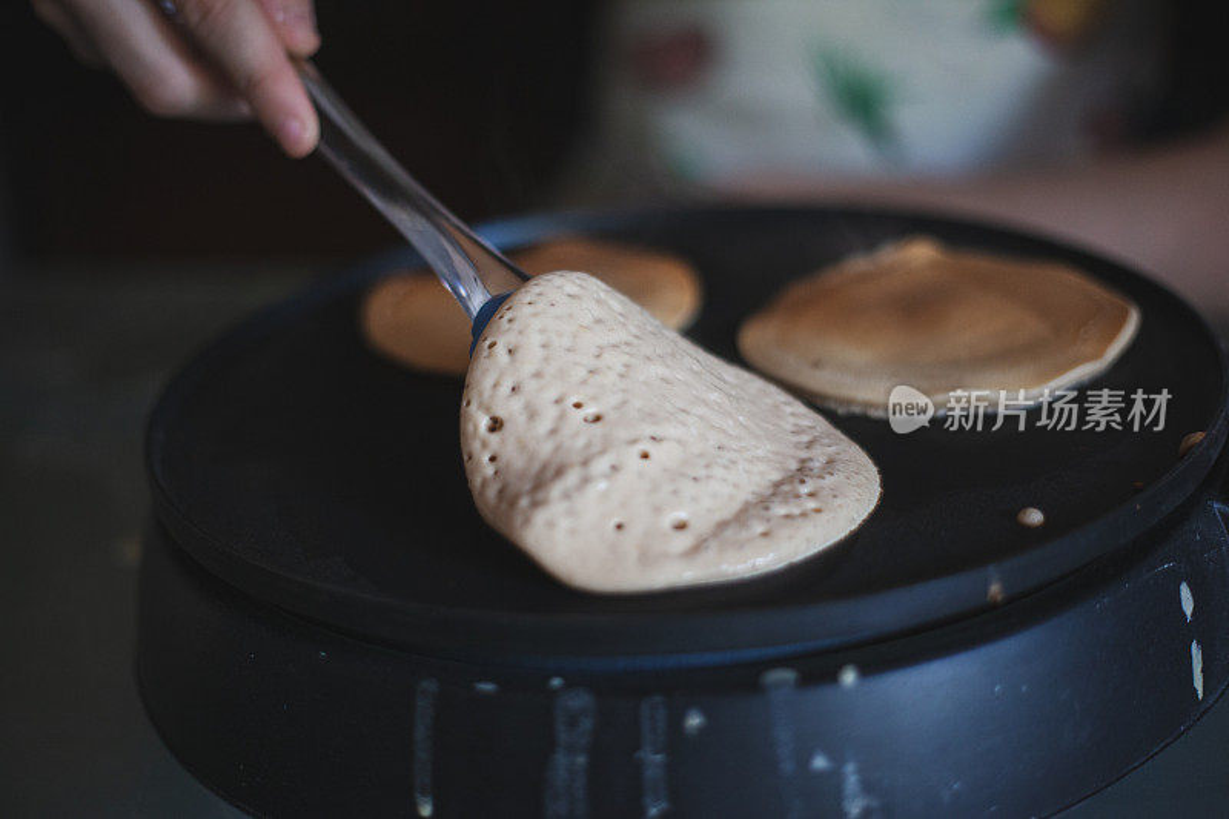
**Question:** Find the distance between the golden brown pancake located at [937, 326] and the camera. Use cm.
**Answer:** Approx. 55.9 cm.

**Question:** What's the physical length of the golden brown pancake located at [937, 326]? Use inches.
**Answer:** Approx. 4.9 in.

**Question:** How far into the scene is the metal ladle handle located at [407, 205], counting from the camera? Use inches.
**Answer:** Approx. 21.4 in.

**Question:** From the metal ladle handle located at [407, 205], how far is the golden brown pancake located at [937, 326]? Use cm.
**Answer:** Approx. 16.9 cm.

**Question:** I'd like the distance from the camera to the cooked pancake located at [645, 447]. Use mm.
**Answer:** Approx. 460 mm.

